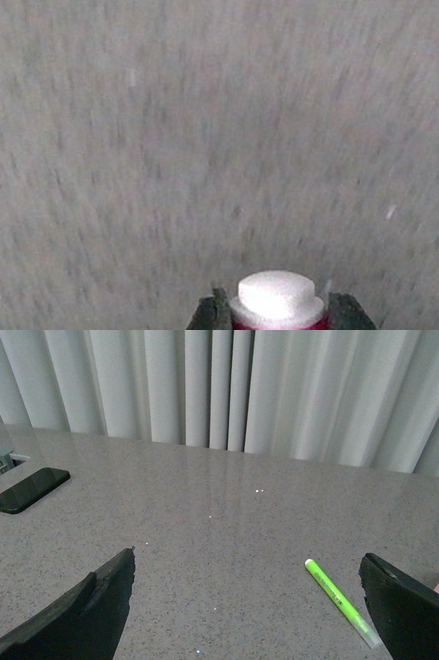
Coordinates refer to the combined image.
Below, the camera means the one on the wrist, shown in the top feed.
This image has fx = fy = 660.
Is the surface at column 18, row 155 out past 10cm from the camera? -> Yes.
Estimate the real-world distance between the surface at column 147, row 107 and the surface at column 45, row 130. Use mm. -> 39mm.
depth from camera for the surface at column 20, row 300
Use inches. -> 8.9in.
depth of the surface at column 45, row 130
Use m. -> 0.247m.
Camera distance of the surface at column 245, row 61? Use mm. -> 265mm.
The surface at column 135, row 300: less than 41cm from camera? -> Yes.
